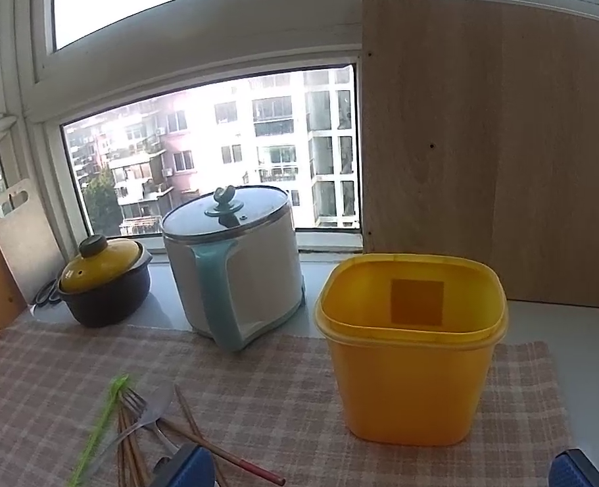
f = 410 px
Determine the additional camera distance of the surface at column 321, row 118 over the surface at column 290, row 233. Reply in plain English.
Something like 13.2 centimeters.
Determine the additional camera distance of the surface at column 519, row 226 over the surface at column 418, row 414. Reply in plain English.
Something like 18.1 centimeters.
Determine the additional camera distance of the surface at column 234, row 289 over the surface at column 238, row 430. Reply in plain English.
Something like 8.1 centimeters.
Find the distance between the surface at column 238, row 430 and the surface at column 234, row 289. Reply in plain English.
About 15.5 centimeters, straight-line.
